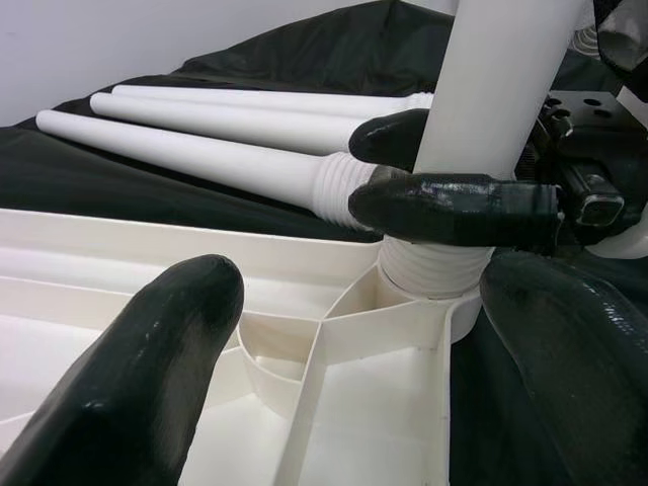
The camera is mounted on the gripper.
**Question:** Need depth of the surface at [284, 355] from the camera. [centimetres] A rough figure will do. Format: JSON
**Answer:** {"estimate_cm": 19}

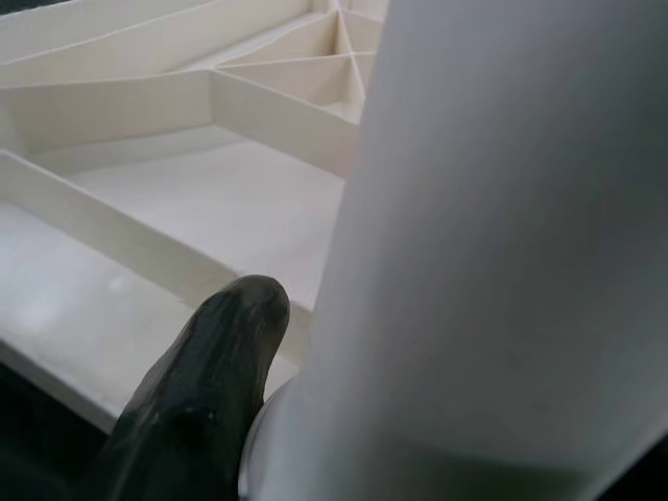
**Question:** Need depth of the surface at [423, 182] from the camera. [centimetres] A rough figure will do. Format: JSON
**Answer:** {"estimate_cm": 7}

